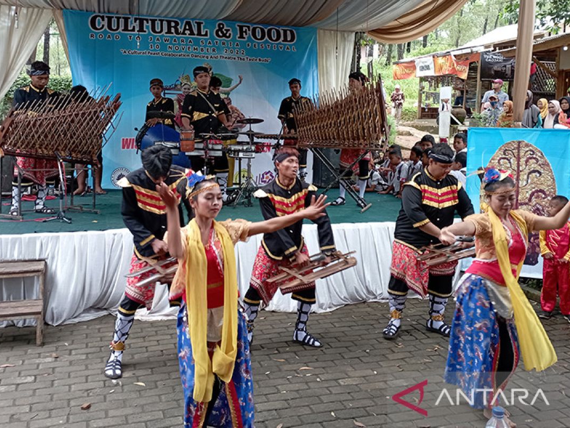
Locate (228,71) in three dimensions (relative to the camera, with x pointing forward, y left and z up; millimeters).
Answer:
(10242, 947, 2382)

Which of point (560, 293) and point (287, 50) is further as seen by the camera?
point (287, 50)

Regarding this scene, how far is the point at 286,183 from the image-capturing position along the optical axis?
489 cm

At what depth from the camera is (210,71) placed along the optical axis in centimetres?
1007

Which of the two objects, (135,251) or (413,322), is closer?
(135,251)

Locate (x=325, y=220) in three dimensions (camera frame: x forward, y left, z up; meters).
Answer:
(4.90, -0.32, -0.05)

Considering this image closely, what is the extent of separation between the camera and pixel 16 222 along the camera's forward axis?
21.0ft

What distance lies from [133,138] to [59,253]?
14.5 feet

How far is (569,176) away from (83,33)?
7.25m

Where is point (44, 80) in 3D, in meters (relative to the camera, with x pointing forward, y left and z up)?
(7.35, 2.88, 1.60)

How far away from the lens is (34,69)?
733cm

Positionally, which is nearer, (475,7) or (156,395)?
(156,395)

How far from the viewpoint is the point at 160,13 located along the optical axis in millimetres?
9562

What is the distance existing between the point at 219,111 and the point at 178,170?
3.82 meters

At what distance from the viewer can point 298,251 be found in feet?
16.0

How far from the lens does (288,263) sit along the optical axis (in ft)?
16.2

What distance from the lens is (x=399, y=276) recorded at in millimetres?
5375

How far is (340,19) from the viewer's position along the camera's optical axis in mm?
10095

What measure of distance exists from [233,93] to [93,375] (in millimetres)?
6560

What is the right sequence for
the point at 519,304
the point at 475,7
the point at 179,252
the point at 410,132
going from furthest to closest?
the point at 475,7 → the point at 410,132 → the point at 519,304 → the point at 179,252

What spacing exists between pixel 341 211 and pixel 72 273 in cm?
342

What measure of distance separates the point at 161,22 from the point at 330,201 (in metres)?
4.04

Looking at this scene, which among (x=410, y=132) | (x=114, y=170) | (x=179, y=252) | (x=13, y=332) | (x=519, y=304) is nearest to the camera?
(x=179, y=252)
